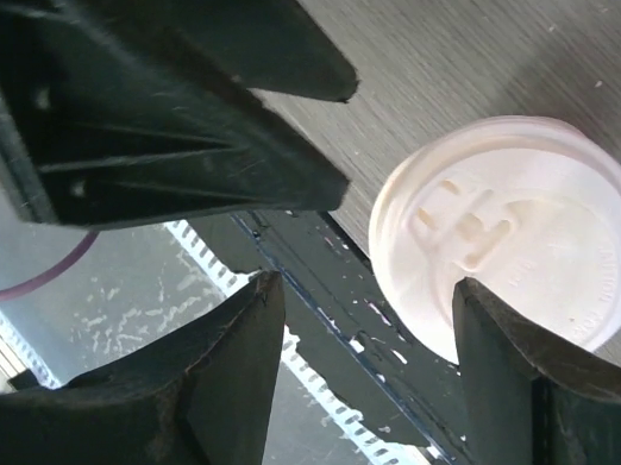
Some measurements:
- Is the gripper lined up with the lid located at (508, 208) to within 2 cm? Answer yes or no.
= No
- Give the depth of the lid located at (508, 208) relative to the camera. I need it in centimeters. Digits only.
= 15.9
